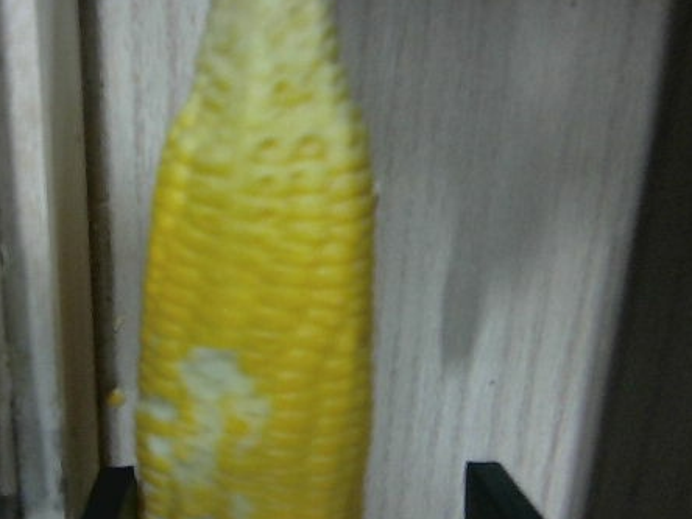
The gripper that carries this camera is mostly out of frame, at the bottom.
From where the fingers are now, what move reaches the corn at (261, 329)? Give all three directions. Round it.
0 in left; 2 in up; 1 in back
